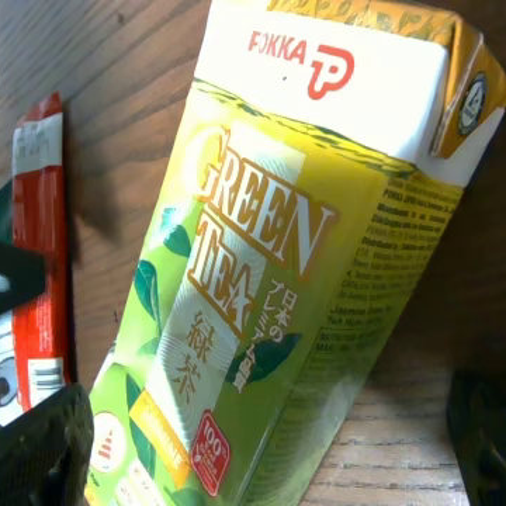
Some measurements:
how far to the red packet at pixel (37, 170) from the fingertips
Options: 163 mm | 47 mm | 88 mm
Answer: 163 mm
